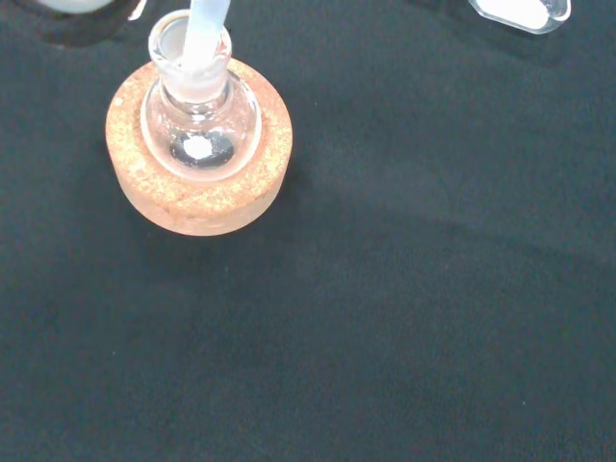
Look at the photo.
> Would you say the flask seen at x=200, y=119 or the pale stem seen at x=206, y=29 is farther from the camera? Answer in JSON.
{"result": "flask"}
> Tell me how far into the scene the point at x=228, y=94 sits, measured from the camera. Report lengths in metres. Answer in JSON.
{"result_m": 0.226}
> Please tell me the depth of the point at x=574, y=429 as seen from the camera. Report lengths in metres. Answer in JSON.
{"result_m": 0.266}
